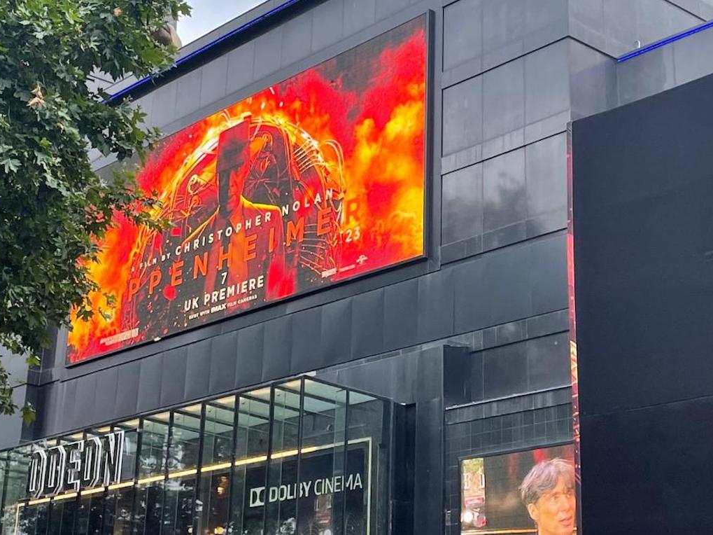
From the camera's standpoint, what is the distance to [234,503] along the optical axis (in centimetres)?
2826

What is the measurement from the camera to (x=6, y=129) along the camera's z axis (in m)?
16.1

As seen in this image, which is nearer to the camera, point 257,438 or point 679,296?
point 679,296

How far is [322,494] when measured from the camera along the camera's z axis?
87.7 feet

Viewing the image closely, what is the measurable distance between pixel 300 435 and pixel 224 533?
319 centimetres

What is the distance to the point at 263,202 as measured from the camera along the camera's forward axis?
33.8 metres

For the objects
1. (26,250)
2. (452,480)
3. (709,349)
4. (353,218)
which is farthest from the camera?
(353,218)

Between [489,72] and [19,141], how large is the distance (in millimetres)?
15673

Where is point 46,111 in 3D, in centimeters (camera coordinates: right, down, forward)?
(-413, -208, 1624)

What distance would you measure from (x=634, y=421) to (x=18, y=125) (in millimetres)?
8881

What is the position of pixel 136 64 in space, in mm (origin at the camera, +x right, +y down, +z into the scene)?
(-3185, -2947, 17666)

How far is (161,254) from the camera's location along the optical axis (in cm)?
3721

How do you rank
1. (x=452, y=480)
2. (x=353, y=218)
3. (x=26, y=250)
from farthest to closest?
(x=353, y=218), (x=452, y=480), (x=26, y=250)

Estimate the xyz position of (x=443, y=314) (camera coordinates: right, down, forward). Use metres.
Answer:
(2.03, 1.10, 28.29)

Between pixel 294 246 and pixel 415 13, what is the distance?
22.6 ft

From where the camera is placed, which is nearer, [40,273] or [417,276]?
[40,273]

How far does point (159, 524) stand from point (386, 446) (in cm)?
689

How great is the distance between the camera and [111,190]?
1854 centimetres

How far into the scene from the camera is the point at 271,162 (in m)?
34.2

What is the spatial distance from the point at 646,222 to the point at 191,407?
18.7 metres

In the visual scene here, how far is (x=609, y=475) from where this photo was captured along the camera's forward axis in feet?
44.2

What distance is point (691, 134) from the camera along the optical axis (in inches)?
543

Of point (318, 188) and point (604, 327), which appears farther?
point (318, 188)
